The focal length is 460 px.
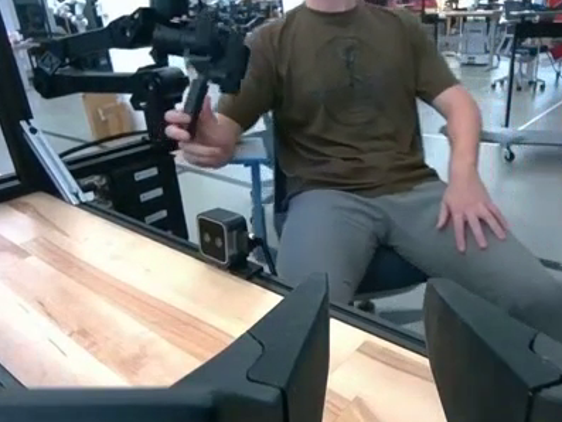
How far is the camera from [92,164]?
0.806 metres

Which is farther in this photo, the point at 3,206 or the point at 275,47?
the point at 275,47

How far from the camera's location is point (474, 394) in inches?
2.84

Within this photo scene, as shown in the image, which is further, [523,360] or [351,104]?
[351,104]

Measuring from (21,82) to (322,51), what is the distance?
467 millimetres

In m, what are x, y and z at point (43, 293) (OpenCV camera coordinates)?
(-0.226, 0.079, 0.465)

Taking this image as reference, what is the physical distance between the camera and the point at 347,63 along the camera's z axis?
2.630 ft

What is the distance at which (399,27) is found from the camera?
81.7cm

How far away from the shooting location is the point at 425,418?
0.897 ft

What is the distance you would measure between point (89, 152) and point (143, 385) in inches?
24.69

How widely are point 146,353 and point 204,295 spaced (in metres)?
0.081

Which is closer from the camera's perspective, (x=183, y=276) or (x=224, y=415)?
(x=224, y=415)

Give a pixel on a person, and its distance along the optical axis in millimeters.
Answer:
[353,111], 814 millimeters

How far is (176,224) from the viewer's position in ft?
3.064

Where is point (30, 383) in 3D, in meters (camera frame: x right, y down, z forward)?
(-0.178, 0.123, 0.348)

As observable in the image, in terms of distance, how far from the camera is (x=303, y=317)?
0.080 metres

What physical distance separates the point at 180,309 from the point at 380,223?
0.465 m

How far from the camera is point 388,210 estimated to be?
2.613 ft
